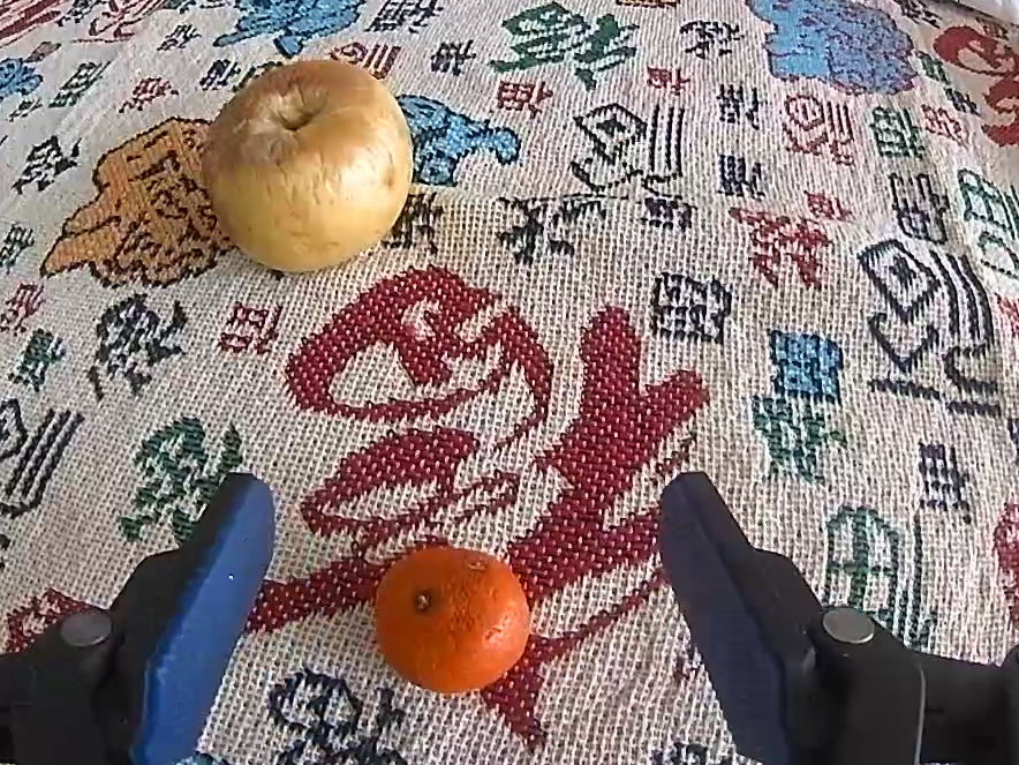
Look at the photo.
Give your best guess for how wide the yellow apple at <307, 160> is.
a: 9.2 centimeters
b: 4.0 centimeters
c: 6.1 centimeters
c
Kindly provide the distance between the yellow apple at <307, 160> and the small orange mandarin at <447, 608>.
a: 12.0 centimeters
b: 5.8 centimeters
a
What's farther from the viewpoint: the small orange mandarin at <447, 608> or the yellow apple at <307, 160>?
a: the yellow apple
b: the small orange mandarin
a
